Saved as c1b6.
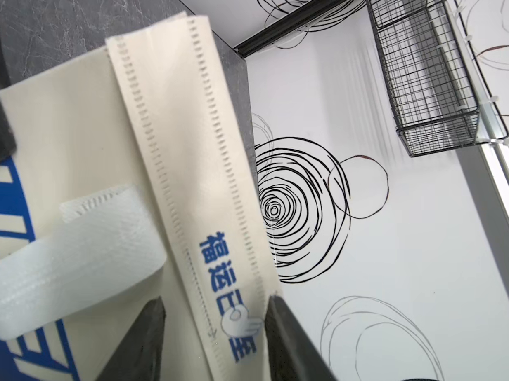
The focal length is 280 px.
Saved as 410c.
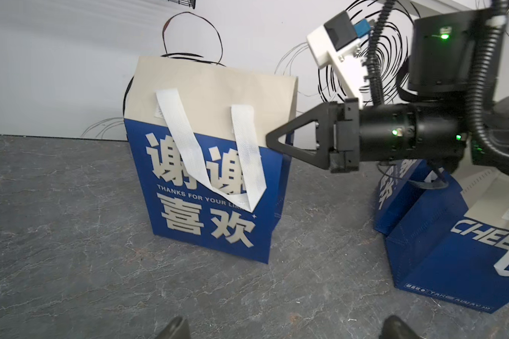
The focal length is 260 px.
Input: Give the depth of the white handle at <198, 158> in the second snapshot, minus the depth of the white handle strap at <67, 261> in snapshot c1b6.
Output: 222mm
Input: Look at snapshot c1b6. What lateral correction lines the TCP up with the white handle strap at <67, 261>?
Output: 49mm to the left
